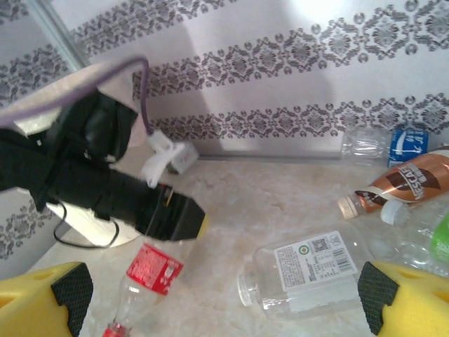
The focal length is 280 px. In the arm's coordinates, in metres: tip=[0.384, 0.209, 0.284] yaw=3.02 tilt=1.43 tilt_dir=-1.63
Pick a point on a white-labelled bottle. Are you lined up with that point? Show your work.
White-labelled bottle: pixel (305, 270)
Going straight down, the gripper lands: below the picture
Error right in the picture ≈ 0.014 m
Error up in the picture ≈ 0.143 m
Picture right, in the arm's axes = (cos(yaw), sin(yaw)) = (cos(3.02), sin(3.02)) = (-0.993, 0.121)
Picture up, in the arm's axes = (-sin(yaw), cos(yaw)) = (-0.121, -0.993)
Move = error right × picture right + error up × picture up = 0.014 × (-0.993, 0.121) + 0.143 × (-0.121, -0.993) = (-0.031, -0.140) m
Target = tip + move = (0.384, 0.209) + (-0.031, -0.140) = (0.353, 0.069) m
Length of the move = √((-0.031)² + (-0.140)²) = 0.143 m
Lined up (within 0.02 m)? 0.143 ≥ 0.02, so no
